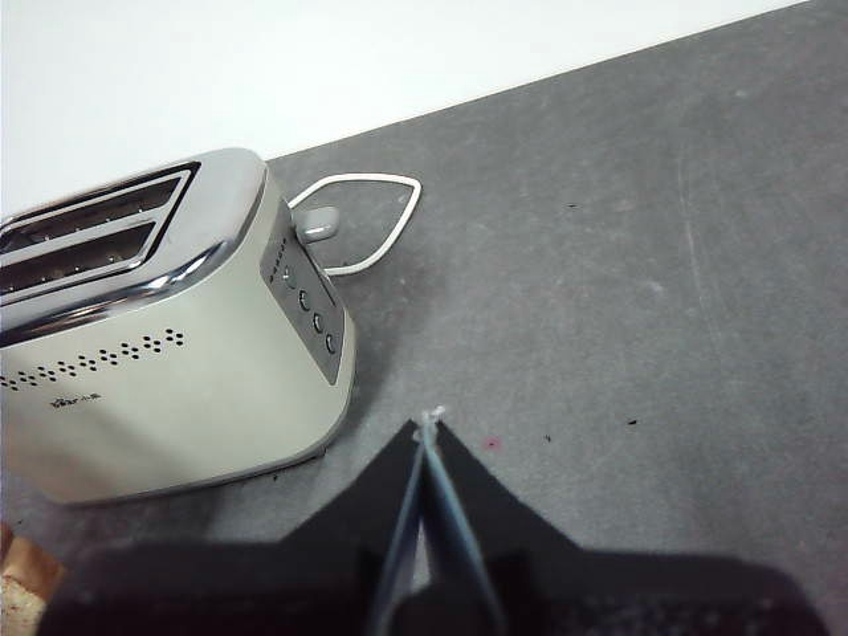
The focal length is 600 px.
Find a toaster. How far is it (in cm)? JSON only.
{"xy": [178, 338], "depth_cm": 32.2}
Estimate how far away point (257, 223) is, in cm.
34.7
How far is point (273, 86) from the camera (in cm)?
76.0
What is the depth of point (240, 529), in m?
0.401
